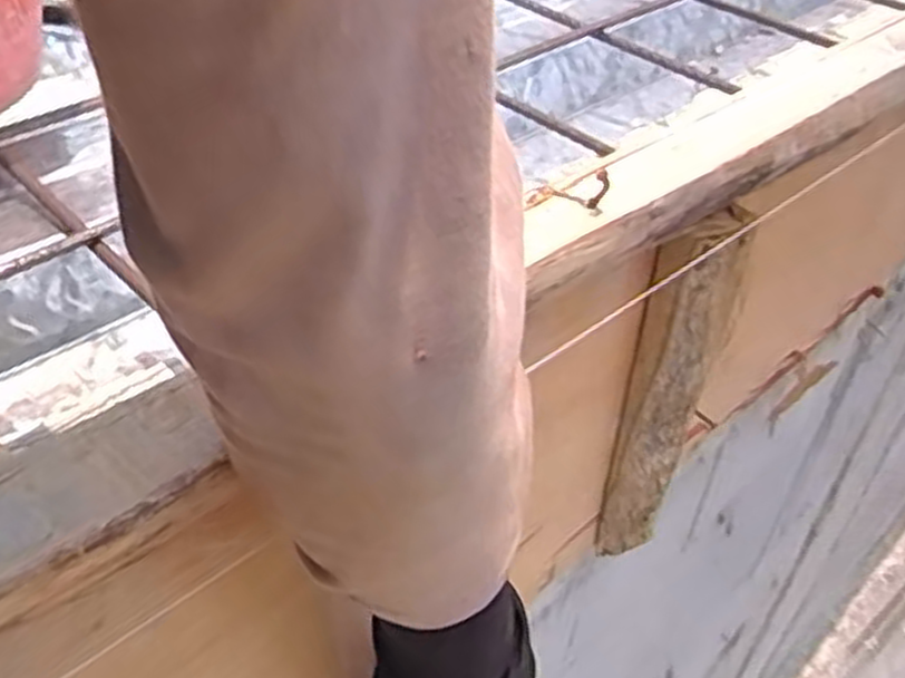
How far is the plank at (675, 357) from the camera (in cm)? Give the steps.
Edges: (713, 215), (638, 544)
True size ≈ 22.7 cm
Size in pixels = √((713 - 638)² + (544 - 215)²) = 337 px
Focal length ≈ 890 px
Distance from the camera = focal length × true size / size in pixels = 890 × 22.7 / 337 = 59.9 cm
